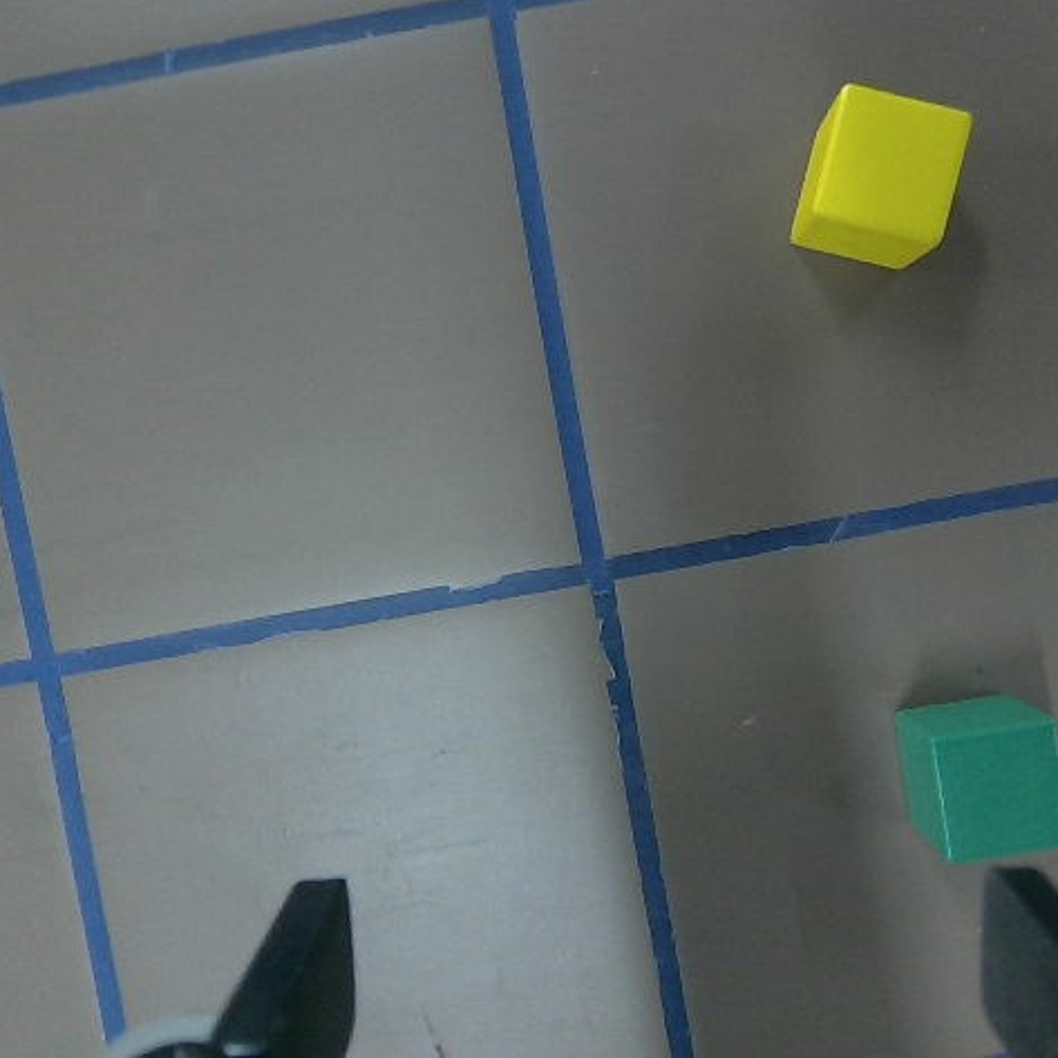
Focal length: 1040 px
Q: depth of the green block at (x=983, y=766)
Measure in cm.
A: 38.4 cm
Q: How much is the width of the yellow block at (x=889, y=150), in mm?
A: 53 mm
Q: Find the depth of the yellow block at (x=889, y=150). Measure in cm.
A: 37.8 cm
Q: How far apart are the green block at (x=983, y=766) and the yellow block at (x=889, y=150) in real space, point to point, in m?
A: 0.229 m
